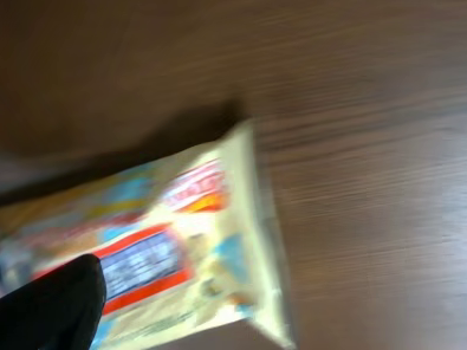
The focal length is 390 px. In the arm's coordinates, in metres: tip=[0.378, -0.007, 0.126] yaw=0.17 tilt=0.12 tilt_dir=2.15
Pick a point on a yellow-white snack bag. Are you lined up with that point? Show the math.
Yellow-white snack bag: at (168, 218)
Spot straight below the gripper: (299, 122)
Error right in the picture ≈ -0.072 m
Error up in the picture ≈ -0.048 m
Picture right, in the arm's axes = (cos(yaw), sin(yaw)) = (cos(0.17), sin(0.17)) = (0.986, 0.169)
Picture up, in the arm's axes = (-sin(yaw), cos(yaw)) = (-0.169, 0.986)
Move = error right · picture right + error up · picture up = -0.072 · (0.986, 0.169) + (-0.048) · (-0.169, 0.986) = (-0.063, -0.059) m
Target = tip + move = (0.378, -0.007) + (-0.063, -0.059) = (0.315, -0.066) m
Length of the move = √((-0.063)² + (-0.059)²) = 0.086 m
Lined up (within 0.02 m)? 0.086 ≥ 0.02, so no
